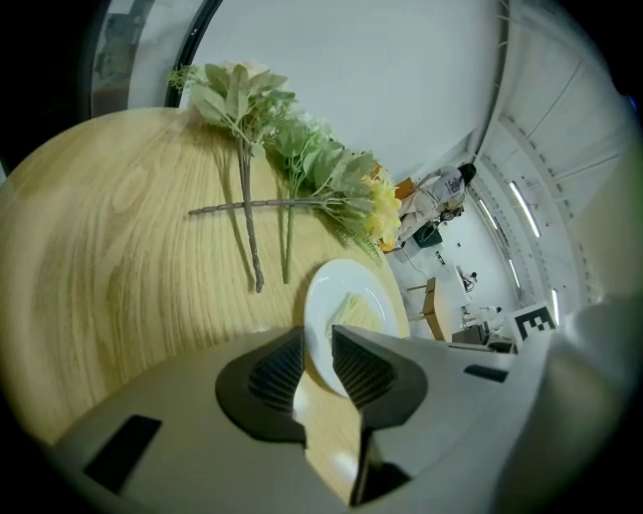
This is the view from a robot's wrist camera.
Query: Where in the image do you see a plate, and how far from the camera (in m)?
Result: (325, 302), 0.14 meters
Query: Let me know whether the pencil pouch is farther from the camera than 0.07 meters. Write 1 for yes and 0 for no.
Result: No pencil pouch visible.
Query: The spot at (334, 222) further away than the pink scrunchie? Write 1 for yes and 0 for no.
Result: Not in the image.
